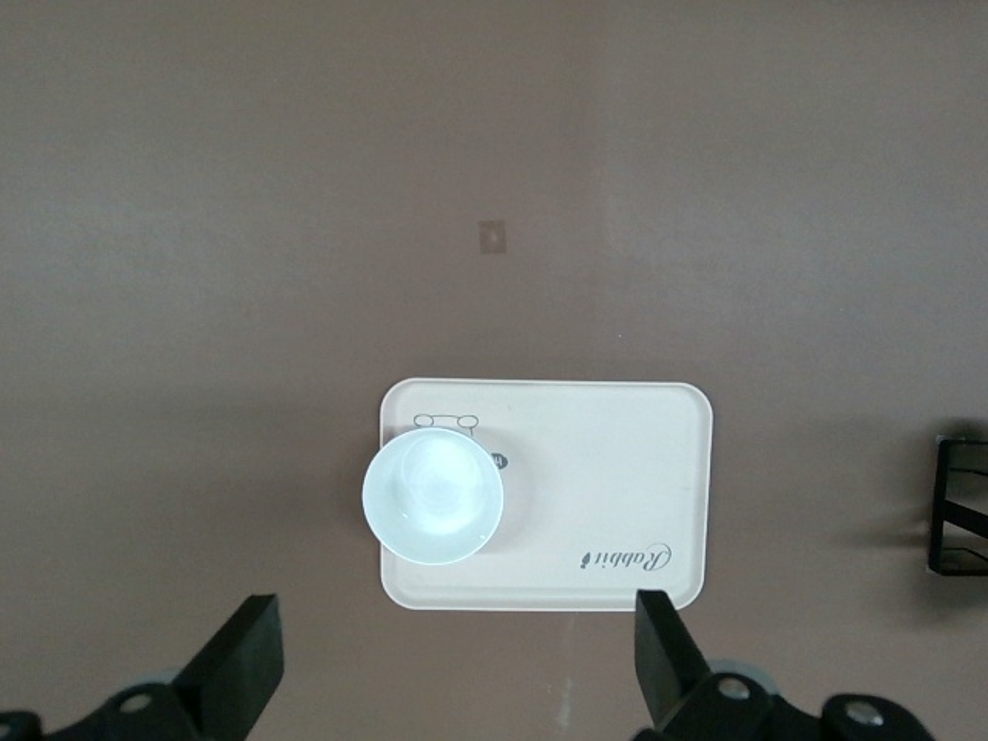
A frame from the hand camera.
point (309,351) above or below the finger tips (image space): Above.
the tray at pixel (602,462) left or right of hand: Right.
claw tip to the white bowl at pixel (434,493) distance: 39 centimeters.
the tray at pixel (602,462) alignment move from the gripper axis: Right: 11 centimeters and down: 5 centimeters.
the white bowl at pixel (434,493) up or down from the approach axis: Down.
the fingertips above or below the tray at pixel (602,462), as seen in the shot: Below.
